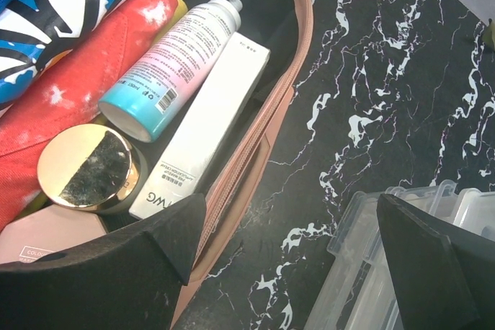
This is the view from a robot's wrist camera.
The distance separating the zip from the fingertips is 69 millimetres.
